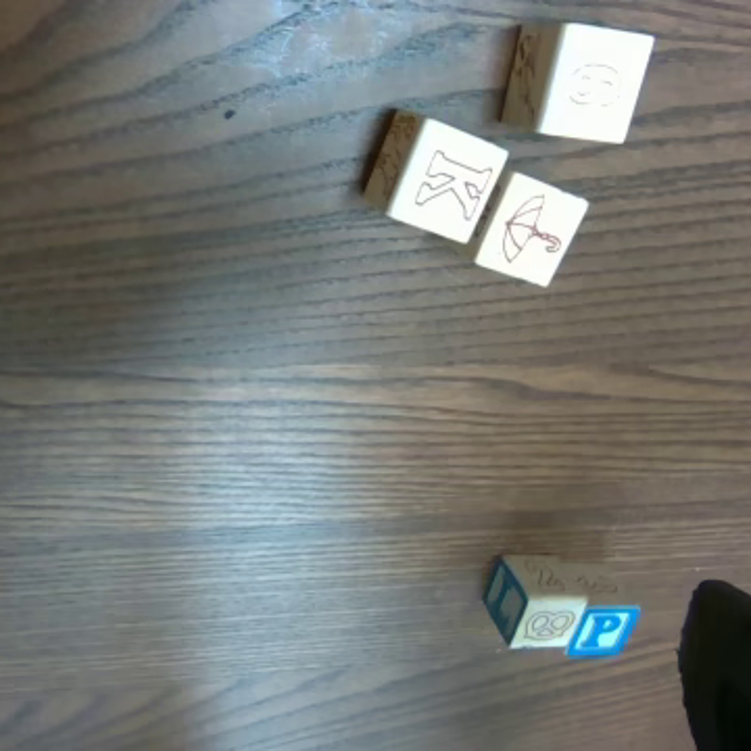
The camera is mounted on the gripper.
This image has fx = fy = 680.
### To reach the blue-P block at (603, 626) from the image centre, should the gripper move towards or away from the image's right edge?
towards

### If a box is put right beside the blue-P block at (603, 626) on its right-hand side in the picture, is it horizontally closer to the pale block at (437, 165) than the blue-P block at (603, 626) is?
no

### If paint floods the photo upward from the bottom, does the blue-P block at (603, 626) stay clear of it longer than the pale block at (437, 165)?
no

